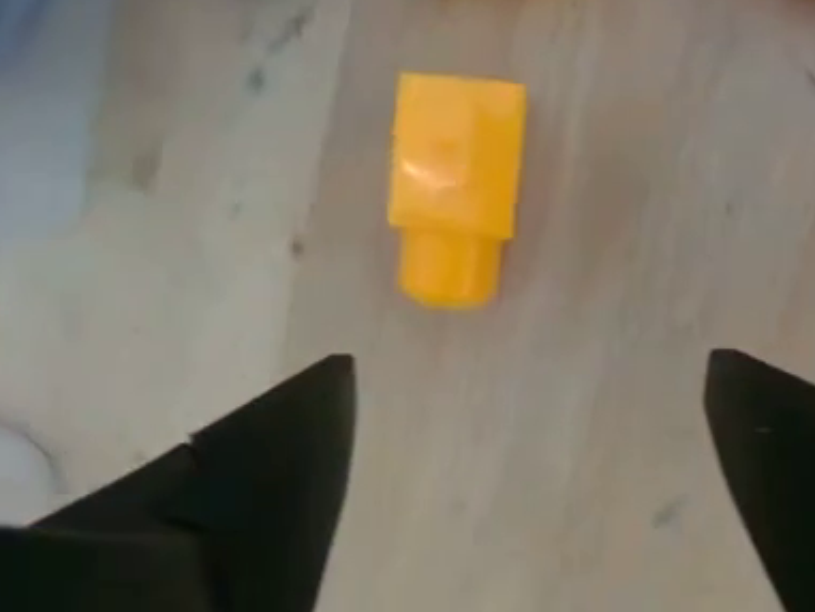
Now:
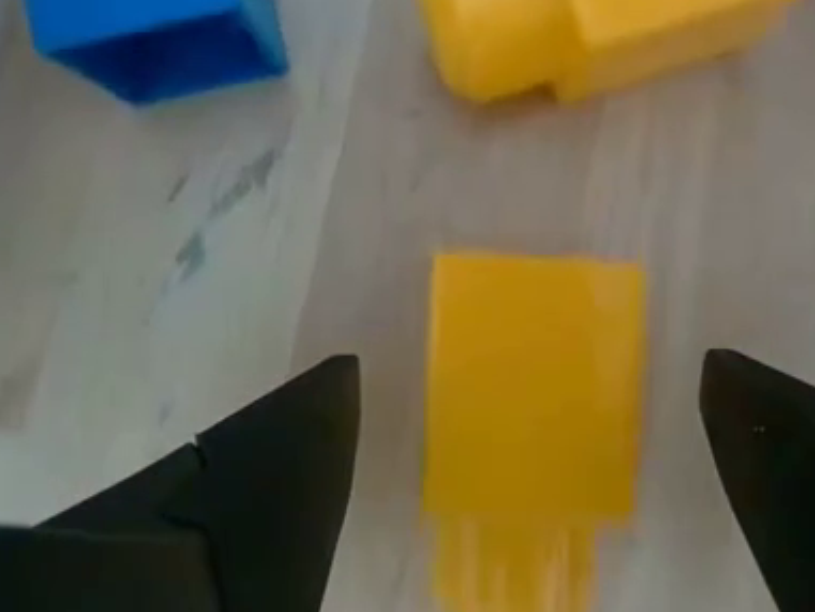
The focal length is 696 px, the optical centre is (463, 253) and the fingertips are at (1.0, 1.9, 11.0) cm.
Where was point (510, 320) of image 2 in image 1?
[441, 114]
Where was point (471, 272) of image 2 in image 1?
[420, 87]
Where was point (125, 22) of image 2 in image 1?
out of view
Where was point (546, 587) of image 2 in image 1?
[466, 270]
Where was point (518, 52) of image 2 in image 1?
out of view
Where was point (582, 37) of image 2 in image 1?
out of view
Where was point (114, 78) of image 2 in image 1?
out of view
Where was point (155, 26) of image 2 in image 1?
out of view
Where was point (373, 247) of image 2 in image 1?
[372, 77]
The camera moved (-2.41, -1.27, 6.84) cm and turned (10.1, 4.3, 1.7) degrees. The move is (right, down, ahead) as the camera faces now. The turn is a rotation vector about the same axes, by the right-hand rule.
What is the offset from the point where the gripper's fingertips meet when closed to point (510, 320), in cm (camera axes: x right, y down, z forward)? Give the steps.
In image 1: (441, 114)
Lens distortion: small
With the camera's turn undone = (441, 114) rotated by (-10.1, -4.3, -1.7) degrees = (387, 240)
Disparity in x = 387 - 510 = -123 px
Pixels from centre = 387 - 463 = -76 px
Depth = (focal length * move right - pixels from centre * move ahead) / disparity = (696 * (-2.41) - (-76) * 6.84) / (-123) = (-1677.36 - (-519.84)) / (-123) = -1157.52 / (-123) = 9.4 cm
Right of the camera = (x - centre x) * depth / focal length = (510 - 463) * 9.4 / 696 = 0.6 cm
Down from the camera = (y - centre y) * depth / focal length = (320 - 253) * 9.4 / 696 = 0.9 cm
Offset = (right, down, depth) - fingertips = (0.6, 0.9, 9.4) - (1.0, 1.9, 11.0) = (-0.4, -1.0, -1.6) cm
Is that point where the fingertips would close? maybe
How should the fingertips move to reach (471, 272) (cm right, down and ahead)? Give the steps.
In image 1: (420, 87)
Lens distortion: small
With the camera's turn undone = (420, 87) rotated by (-10.1, -4.3, -1.7) degrees = (366, 214)
Disparity in x = 366 - 471 = -105 px
Pixels from centre = 366 - 463 = -97 px
Depth = (focal length * move right - pixels from centre * move ahead) / disparity = (696 * (-2.41) - (-97) * 6.84) / (-105) = (-1677.36 - (-663.48)) / (-105) = -1013.88 / (-105) = 9.7 cm
Right of the camera = (x - centre x) * depth / focal length = (471 - 463) * 9.7 / 696 = 0.1 cm
Down from the camera = (y - centre y) * depth / focal length = (272 - 253) * 9.7 / 696 = 0.3 cm
Offset = (right, down, depth) - fingertips = (0.1, 0.3, 9.7) - (1.0, 1.9, 11.0) = (-0.9, -1.6, -1.3) cm
Is that point where the fingertips would close? no
